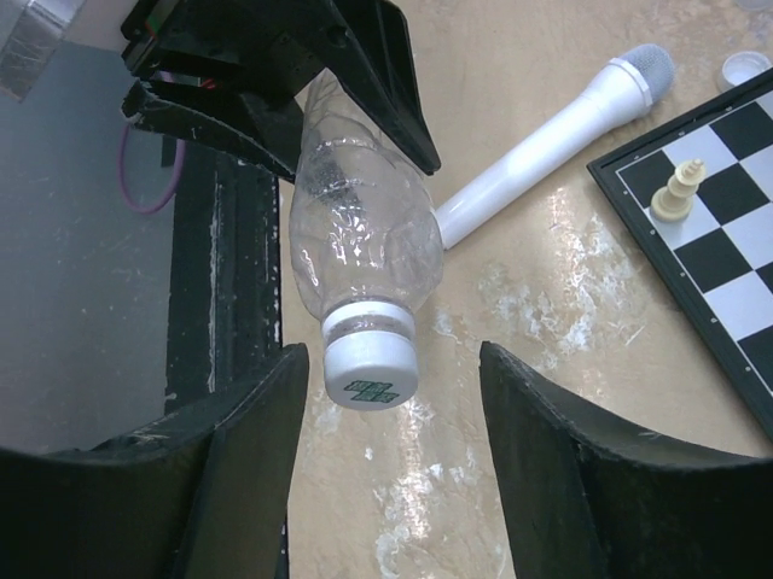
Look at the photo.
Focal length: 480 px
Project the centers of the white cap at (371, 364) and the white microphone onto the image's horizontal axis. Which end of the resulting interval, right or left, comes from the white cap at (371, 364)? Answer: left
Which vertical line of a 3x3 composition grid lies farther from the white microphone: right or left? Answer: left
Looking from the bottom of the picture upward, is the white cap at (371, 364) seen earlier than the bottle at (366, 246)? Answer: yes
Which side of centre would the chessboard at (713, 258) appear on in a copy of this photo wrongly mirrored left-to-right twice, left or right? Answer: right
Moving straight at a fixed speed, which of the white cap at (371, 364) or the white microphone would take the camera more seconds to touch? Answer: the white microphone
